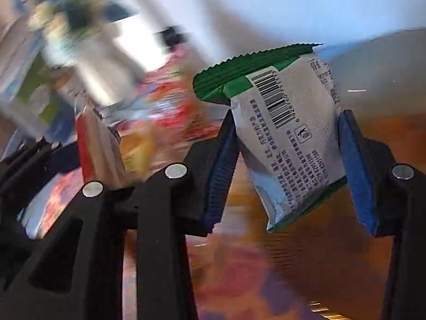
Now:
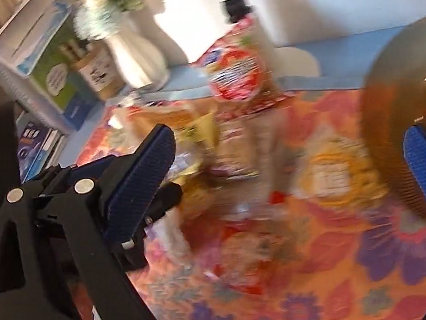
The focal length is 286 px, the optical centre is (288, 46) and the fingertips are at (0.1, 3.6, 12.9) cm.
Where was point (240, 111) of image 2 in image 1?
[176, 139]
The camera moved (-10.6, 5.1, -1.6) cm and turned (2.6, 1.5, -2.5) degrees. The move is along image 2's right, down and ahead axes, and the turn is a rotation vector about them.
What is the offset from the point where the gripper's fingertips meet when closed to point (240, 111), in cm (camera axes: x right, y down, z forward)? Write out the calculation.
Same point in image 1: (176, 139)
Lens distortion: too large to triangulate
Depth by eye ≈ 36.8 cm
Right of the camera ≈ -6.3 cm
Down from the camera ≈ 8.6 cm
Offset = (right, down, depth) − fingertips = (-6.3, 8.6, 36.8) − (0.1, 3.6, 12.9) = (-6.4, 5.0, 23.9) cm
Is that point where the fingertips would close? no
